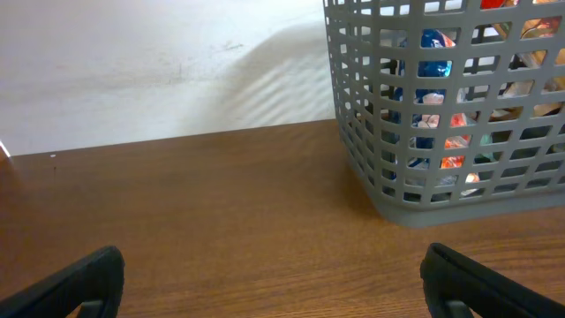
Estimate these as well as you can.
Q1. Between the surface at (249, 112) and the surface at (295, 253), how far is it?
A1. approx. 37.0 centimetres

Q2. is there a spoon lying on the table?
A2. no, no spoon there

Q3. Based on this photo, what's the distance between the container at pixel (380, 132) and the white wall at pixel (159, 71)?
A3. approx. 45.9 centimetres

Q4. How far is the surface at (295, 253) from where the picture was taken?
A4. approx. 31.9 centimetres

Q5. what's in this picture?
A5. a grey plastic basket with colourful packaged stuff inside sits on a brown wooden surface by a pale wall, with two dark gripper tips at the bottom corners.

Q6. In terms of distance to the camera, which is greater: the container at pixel (380, 132) or the white wall at pixel (159, 71)?
A6. the white wall

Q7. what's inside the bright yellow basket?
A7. the basket is grey, with colourful packages in it

